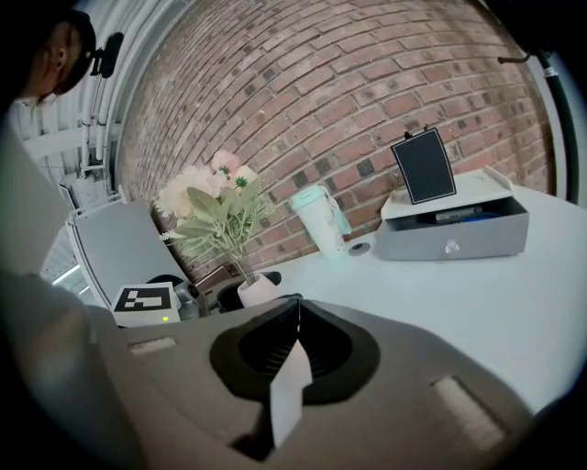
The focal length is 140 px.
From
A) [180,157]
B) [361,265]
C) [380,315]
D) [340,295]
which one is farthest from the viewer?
[180,157]

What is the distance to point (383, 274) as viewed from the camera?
222mm

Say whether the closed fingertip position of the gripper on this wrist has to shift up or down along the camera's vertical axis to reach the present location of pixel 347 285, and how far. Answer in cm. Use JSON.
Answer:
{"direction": "down", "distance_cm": 5.2}

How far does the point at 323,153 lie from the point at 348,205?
16.4 cm

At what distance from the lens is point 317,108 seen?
1.010 feet

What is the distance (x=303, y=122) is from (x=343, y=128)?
0.115 m

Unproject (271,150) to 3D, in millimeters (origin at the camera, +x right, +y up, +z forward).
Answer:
(-73, 256, 392)

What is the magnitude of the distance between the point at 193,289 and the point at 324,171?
39.7 cm

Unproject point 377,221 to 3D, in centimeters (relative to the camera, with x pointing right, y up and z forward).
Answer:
(24.6, 3.2, 38.1)

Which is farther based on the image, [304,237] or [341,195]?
[304,237]

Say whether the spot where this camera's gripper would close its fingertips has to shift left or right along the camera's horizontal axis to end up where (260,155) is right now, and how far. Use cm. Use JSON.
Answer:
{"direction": "left", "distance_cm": 10.8}

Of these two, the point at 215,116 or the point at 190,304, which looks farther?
the point at 215,116

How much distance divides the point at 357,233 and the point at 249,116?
0.516 m

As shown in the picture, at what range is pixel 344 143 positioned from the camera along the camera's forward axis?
1.079 ft

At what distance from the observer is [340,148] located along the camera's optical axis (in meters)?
0.337

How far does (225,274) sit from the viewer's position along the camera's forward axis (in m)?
0.566

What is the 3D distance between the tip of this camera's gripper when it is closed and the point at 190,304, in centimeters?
11.0

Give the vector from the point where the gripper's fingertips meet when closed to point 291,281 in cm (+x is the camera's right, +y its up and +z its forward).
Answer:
(-0.5, -8.7, 27.6)

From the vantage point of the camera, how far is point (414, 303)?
14.4 cm

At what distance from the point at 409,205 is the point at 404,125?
0.240 m

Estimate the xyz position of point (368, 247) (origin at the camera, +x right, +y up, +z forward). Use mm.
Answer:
(181, -38, 322)

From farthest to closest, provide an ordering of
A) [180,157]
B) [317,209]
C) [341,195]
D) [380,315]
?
1. [180,157]
2. [341,195]
3. [317,209]
4. [380,315]

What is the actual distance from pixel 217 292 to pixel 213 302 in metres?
0.021

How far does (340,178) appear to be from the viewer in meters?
0.369

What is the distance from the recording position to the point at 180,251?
81.2cm

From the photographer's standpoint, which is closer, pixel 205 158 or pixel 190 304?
pixel 190 304

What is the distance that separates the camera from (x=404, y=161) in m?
0.191
